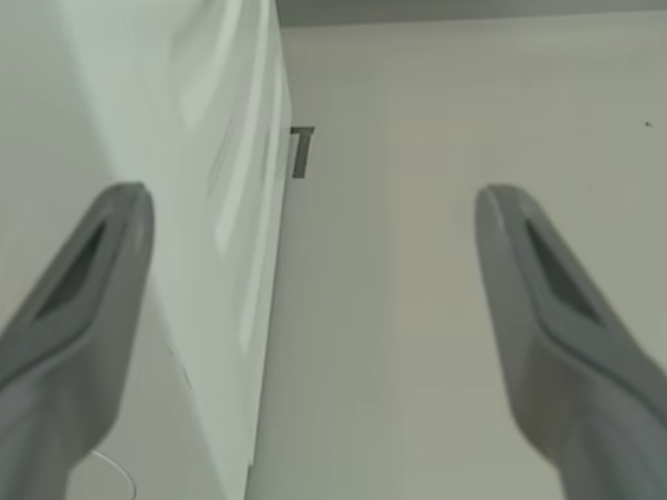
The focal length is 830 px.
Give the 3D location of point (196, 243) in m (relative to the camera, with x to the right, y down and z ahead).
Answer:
(-0.075, -0.004, 0.428)

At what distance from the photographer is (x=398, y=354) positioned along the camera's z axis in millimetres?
640

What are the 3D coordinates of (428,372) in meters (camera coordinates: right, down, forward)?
(0.066, 0.090, 0.624)

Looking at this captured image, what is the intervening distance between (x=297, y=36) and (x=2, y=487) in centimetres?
95.9

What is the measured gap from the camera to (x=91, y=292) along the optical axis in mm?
87

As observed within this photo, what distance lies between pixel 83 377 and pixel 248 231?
0.49 metres

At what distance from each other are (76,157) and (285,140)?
1.602 feet

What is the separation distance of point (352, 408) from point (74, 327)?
21.13 inches

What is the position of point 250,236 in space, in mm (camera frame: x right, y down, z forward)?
(-62, -10, 573)

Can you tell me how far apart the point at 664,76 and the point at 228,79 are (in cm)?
53.3

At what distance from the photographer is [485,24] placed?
3.166 ft

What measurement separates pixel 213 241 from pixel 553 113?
479 mm

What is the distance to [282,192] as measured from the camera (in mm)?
746

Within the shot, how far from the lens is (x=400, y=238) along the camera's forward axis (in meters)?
0.73

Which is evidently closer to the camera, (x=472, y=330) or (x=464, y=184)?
(x=472, y=330)

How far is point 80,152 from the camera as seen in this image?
0.31 meters

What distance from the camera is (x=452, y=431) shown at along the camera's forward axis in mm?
587

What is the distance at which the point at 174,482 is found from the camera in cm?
48.3

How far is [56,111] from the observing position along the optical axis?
29.2 centimetres
